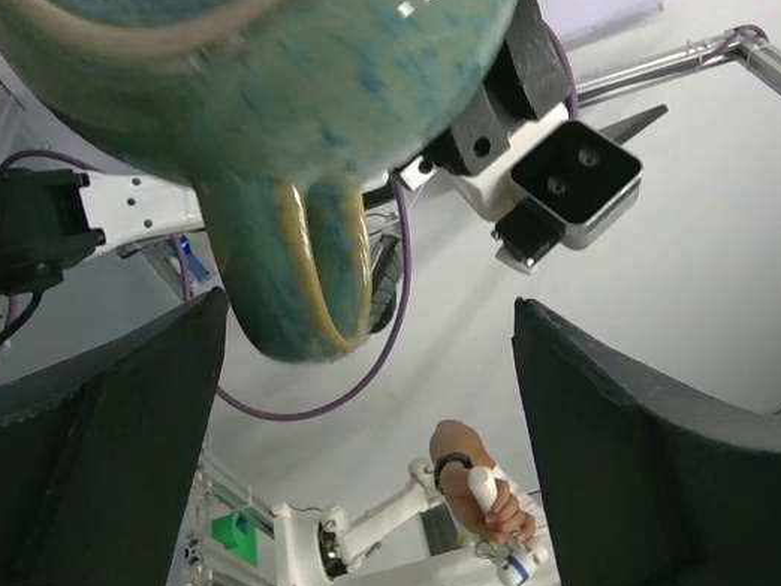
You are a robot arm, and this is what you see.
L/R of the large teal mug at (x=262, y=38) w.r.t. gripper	left
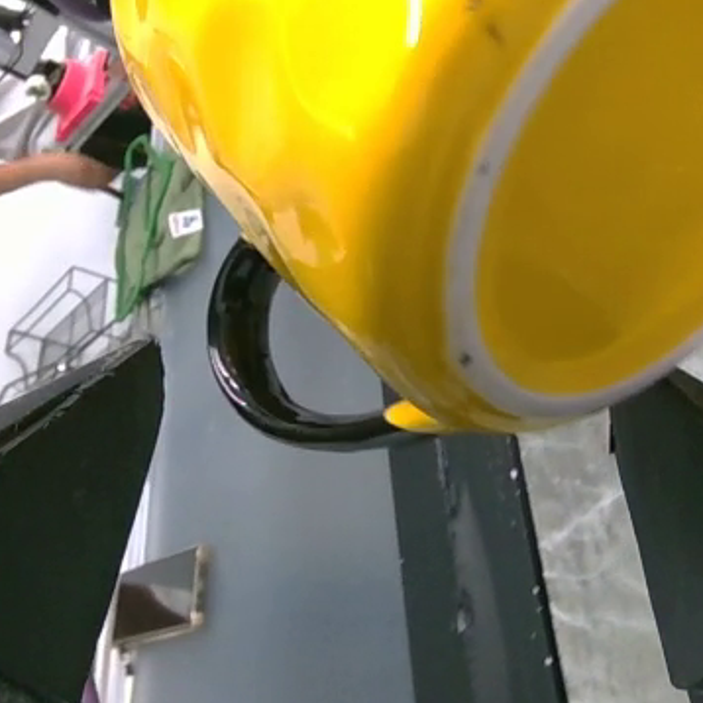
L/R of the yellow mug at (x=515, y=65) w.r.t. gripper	right
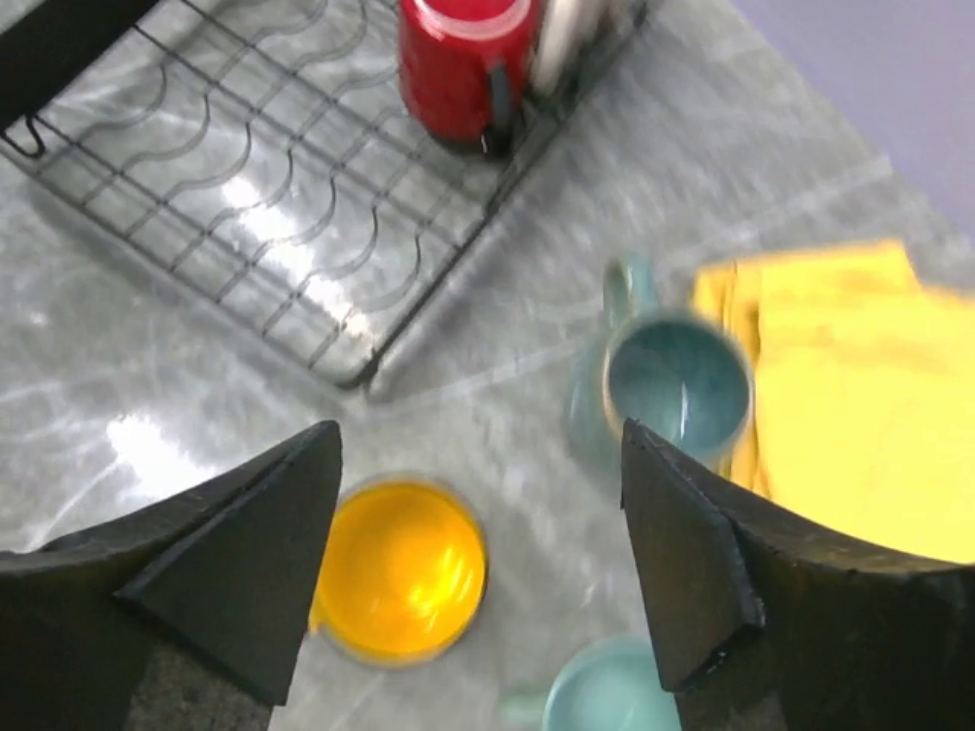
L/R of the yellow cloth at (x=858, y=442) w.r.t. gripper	right
